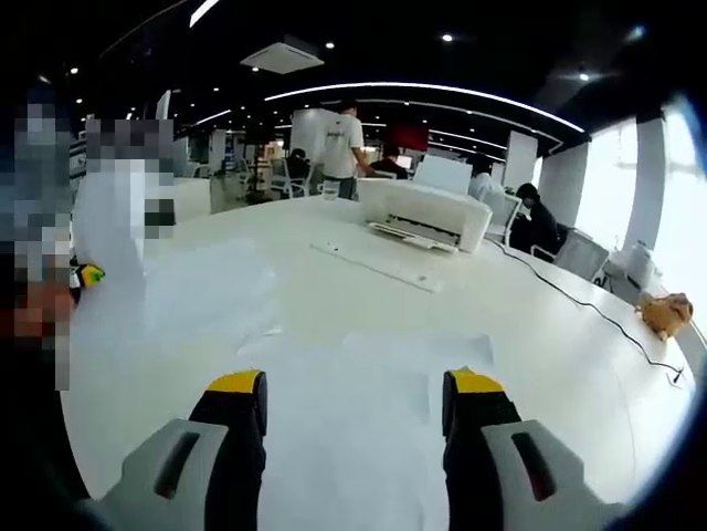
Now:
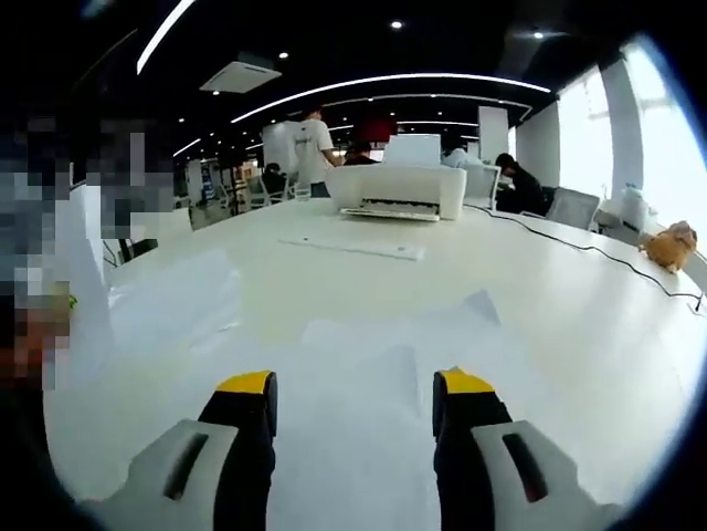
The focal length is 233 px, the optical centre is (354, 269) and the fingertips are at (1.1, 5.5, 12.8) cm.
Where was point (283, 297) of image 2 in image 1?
[317, 309]
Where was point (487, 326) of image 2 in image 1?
[483, 364]
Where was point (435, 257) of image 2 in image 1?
[451, 290]
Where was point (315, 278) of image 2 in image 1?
[345, 296]
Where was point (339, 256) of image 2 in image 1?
[366, 275]
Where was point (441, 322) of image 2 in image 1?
[447, 356]
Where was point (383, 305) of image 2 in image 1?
[403, 334]
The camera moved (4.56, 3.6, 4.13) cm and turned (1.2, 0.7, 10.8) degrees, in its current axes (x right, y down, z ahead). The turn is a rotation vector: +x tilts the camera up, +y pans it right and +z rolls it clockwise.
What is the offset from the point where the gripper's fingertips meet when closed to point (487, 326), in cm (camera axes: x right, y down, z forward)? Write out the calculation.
Same point in image 1: (483, 364)
Lens distortion: too large to triangulate
Depth ≈ 19.5 cm
Right of the camera ≈ 13.0 cm
Down from the camera ≈ 5.6 cm
Offset = (right, down, depth) - fingertips = (13.0, 5.6, 19.5) - (1.1, 5.5, 12.8) = (11.9, 0.1, 6.7) cm
Between the fingers? no
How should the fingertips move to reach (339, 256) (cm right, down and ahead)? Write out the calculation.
Same point in image 1: (366, 275)
Lens distortion: small
With the camera's turn undone = (366, 275) rotated by (-1.2, -0.7, -10.8) degrees = (365, 278)
Shift in x = 365 - 339 = 26 px
Pixels from centre = 365 - 354 = 11 px
Depth = (focal length · move right - pixels from centre · move ahead) / shift = (233 · 4.56 - 11 · 4.13) / 26 = (1062.48 - 45.43) / 26 = 1017.05 / 26 = 39.1 cm
Right of the camera = (x - centre x) · depth / focal length = (339 - 354) · 39.1 / 233 = -2.5 cm
Down from the camera = (y - centre y) · depth / focal length = (256 - 269) · 39.1 / 233 = -2.2 cm
Offset = (right, down, depth) - fingertips = (-2.5, -2.2, 39.1) - (1.1, 5.5, 12.8) = (-3.6, -7.7, 26.3) cm
Between the fingers? no
